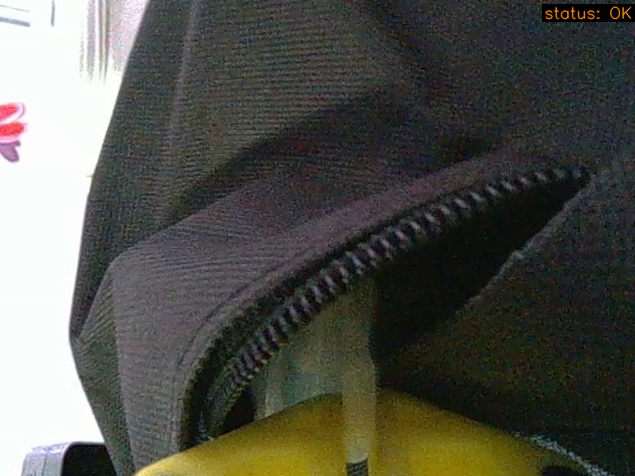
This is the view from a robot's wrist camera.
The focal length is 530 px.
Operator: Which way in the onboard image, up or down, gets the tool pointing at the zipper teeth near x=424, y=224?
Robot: up
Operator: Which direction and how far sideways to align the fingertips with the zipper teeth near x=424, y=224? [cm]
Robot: right 1.0 centimeters
